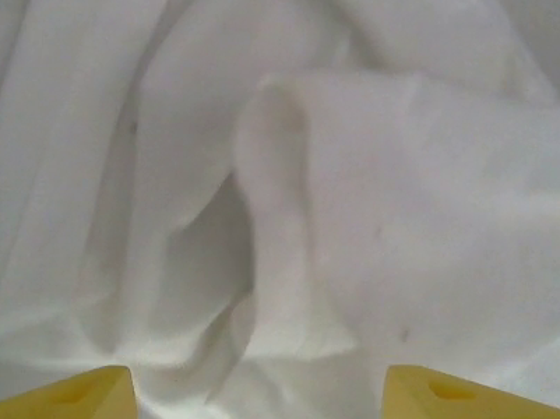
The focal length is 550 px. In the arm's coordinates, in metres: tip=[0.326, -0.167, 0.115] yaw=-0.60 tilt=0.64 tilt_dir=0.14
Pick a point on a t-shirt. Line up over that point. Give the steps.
T-shirt: pixel (362, 218)
Where the gripper would land: (124, 296)
Error right in the picture: about 0.044 m
Error up in the picture: about 0.025 m
Picture right, in the arm's axes = (cos(yaw), sin(yaw)) = (cos(-0.60), sin(-0.60)) = (0.825, -0.565)
Picture up, in the arm's axes = (-sin(yaw), cos(yaw)) = (0.565, 0.825)
Move = error right * picture right + error up * picture up = 0.044 * (0.825, -0.565) + 0.025 * (0.565, 0.825) = (0.050, -0.004) m
Target = tip + move = (0.326, -0.167) + (0.050, -0.004) = (0.376, -0.171) m
Length of the move = sqrt(0.050^2 + (-0.004)^2) = 0.050 m
Lined up already (within 0.02 m)? 0.050 >= 0.02, so no
